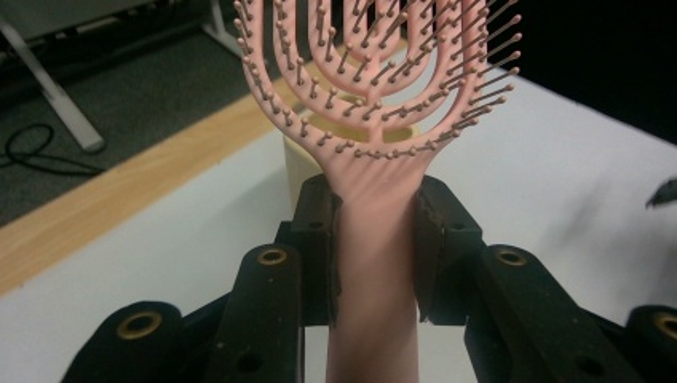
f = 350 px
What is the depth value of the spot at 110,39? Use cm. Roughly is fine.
About 179 centimeters from the camera.
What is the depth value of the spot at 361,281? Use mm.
I'd estimate 92 millimeters.
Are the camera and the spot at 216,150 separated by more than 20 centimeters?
Yes
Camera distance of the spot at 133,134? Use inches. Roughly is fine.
54 inches.
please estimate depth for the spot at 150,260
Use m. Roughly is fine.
Roughly 0.31 meters.
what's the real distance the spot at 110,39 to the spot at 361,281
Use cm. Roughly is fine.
Estimated: 223 centimeters.
